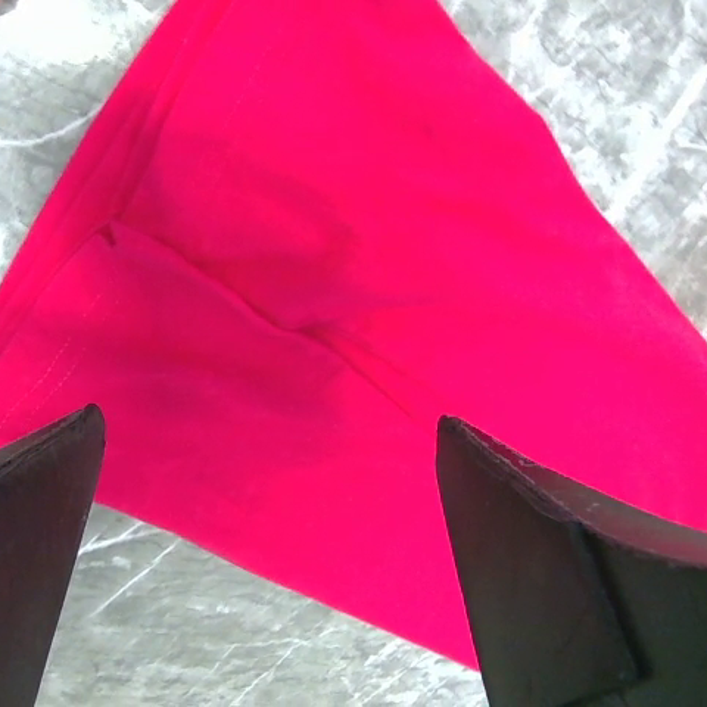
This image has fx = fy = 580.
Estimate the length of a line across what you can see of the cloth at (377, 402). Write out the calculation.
Physical size: about 24.1 cm
Edge pixels: (300, 591), (508, 85)
Apparent size = sqrt((508 - 300)^2 + (591 - 85)^2) = 547 px
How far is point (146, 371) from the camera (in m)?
0.214
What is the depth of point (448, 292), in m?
0.242
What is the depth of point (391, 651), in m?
0.331
